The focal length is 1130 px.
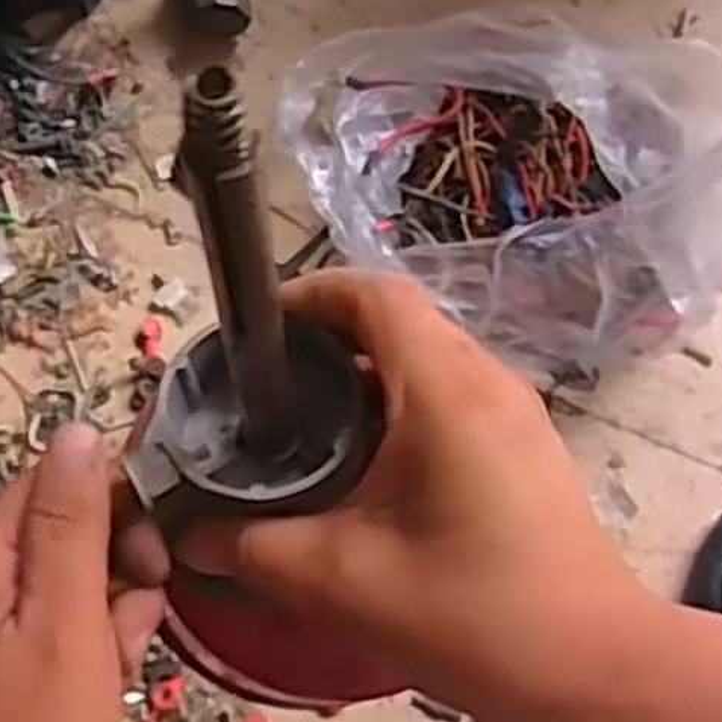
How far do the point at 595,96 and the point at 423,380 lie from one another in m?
0.508

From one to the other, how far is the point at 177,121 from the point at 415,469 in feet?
1.938

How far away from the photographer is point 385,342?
0.302 metres

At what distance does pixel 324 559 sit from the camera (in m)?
0.297

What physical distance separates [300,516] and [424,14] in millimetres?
638

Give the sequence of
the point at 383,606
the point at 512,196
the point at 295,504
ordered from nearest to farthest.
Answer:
1. the point at 383,606
2. the point at 295,504
3. the point at 512,196

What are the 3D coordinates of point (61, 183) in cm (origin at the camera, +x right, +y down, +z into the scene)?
(-22.2, -13.1, 81.8)

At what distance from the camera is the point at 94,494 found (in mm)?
309

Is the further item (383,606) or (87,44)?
(87,44)

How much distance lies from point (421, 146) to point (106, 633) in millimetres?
548

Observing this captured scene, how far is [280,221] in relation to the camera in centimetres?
80.4

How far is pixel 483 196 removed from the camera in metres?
0.769

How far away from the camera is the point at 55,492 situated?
30.7 cm

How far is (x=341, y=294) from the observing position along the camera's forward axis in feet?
1.044

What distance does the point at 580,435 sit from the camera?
0.783 metres

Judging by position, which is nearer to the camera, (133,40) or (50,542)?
(50,542)

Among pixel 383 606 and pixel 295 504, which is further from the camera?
pixel 295 504

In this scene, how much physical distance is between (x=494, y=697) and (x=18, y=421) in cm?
55.9

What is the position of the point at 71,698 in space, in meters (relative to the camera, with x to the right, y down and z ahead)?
(-0.071, 0.082, 0.282)

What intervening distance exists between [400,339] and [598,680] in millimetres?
95

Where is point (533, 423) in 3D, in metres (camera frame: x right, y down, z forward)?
(0.045, 0.016, 0.300)

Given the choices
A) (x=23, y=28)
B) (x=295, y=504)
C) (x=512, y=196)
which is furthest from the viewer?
(x=23, y=28)

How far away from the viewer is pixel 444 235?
777 millimetres
